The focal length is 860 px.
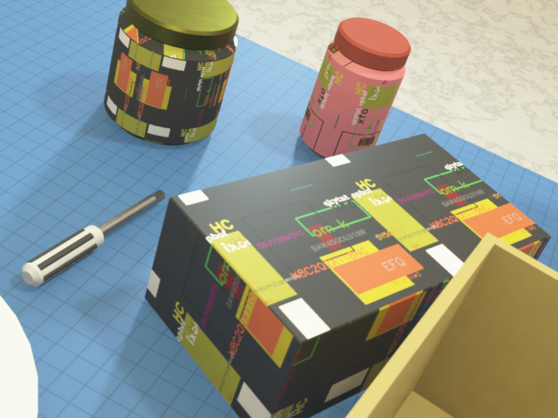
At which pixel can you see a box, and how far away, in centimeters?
[321, 269], 45.0 centimeters

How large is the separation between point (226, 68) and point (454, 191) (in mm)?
188

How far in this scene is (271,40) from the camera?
2.748 meters

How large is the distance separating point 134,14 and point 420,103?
2.176 m

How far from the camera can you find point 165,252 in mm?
480

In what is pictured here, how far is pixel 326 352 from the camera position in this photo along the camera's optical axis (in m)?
0.431

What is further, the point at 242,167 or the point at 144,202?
the point at 242,167

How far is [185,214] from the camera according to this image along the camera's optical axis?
456 mm

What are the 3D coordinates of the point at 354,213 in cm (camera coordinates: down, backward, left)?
(0.3, -49.8, -4.4)

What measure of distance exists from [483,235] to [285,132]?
23.1 cm

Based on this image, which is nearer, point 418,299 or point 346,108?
point 418,299

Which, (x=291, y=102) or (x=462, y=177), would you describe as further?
(x=291, y=102)

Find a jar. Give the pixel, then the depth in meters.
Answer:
[354, 87], 0.636 meters

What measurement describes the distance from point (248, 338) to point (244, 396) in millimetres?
36

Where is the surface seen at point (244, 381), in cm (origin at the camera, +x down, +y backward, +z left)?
(9.0, -44.8, 1.8)

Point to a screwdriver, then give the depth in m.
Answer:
(81, 244), 0.511 m

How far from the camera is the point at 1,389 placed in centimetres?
41.4

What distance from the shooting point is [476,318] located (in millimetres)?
462

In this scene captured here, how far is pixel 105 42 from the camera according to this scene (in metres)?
0.732

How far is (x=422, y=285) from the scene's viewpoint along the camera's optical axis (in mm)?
463
